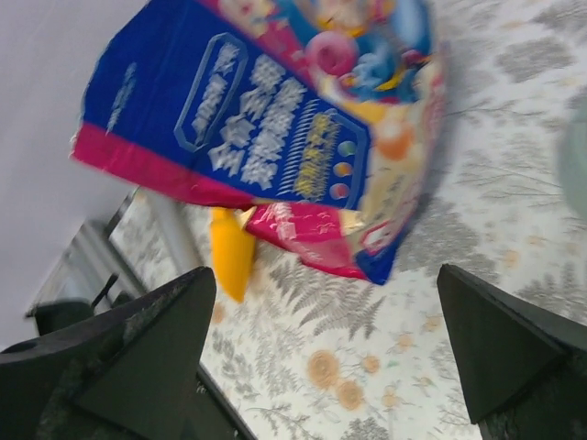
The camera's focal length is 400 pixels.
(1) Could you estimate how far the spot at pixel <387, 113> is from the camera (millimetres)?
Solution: 320 mm
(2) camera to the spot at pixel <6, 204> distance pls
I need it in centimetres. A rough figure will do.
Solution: 69 cm
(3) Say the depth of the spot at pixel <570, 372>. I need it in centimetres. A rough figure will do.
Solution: 6 cm
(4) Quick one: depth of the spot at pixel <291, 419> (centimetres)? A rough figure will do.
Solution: 43 cm
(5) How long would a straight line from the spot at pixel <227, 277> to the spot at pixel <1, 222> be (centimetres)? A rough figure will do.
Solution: 47 cm
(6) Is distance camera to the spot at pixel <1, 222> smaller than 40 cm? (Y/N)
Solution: N
